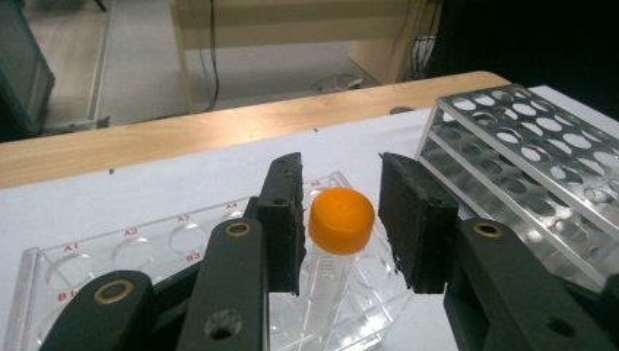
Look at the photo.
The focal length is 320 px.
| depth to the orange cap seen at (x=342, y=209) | 9.0 centimeters |
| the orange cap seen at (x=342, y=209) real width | 1.7 centimeters |
